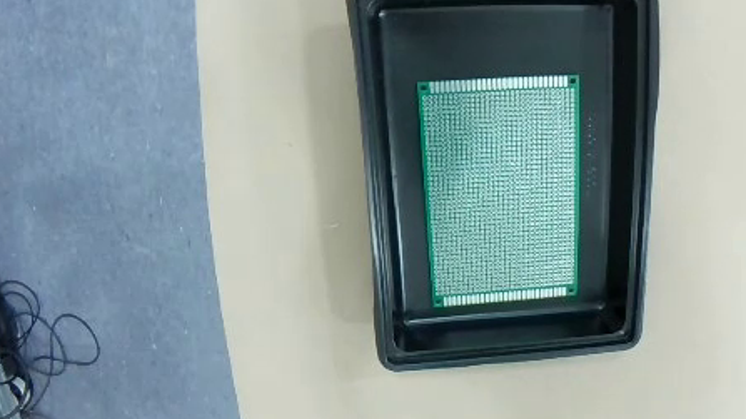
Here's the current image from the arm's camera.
- For my lab report, what is the width of the flat BCB located at (x=501, y=194) in cm? Roughly is fine.
- ~8 cm
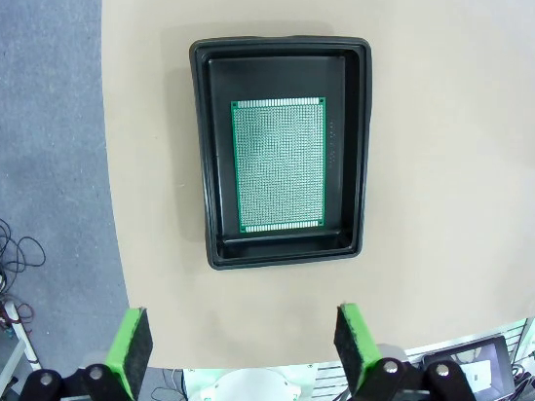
- For my lab report, what is the width of the green board located at (x=280, y=165) in cm? Roughly is fine.
- ~8 cm
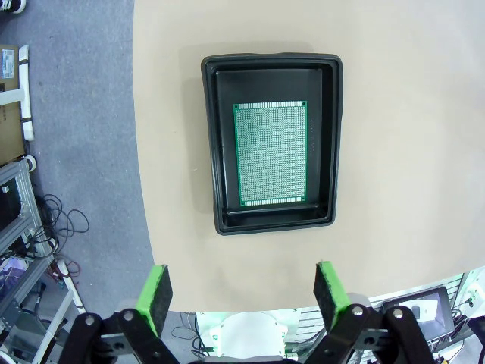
- For my lab report, what is the width of the green BCB located at (x=273, y=154) in cm? Roughly is fine.
- ~8 cm
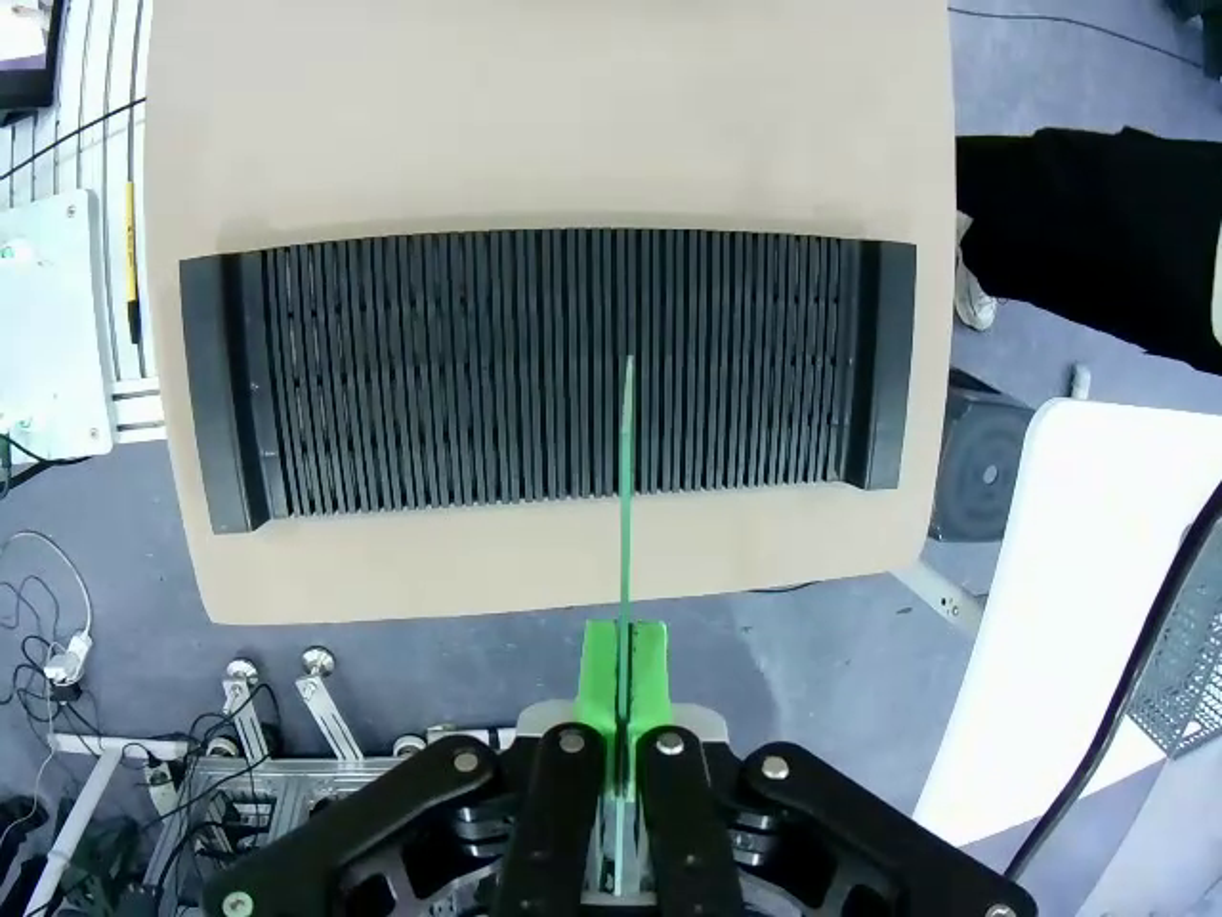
- For my lab report, what is the width of the slotted rack located at (x=422, y=373) in cm? Roughly is fine.
- ~18 cm
